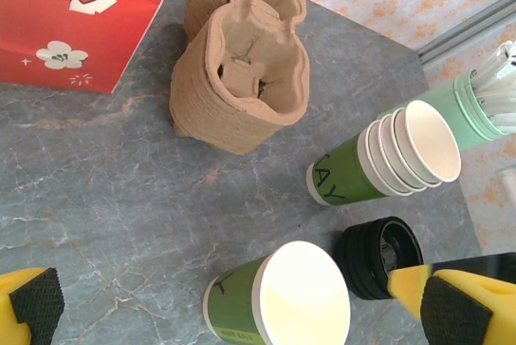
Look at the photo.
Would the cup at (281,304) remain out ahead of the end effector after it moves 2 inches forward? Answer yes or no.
yes

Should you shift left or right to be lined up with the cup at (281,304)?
The answer is right.

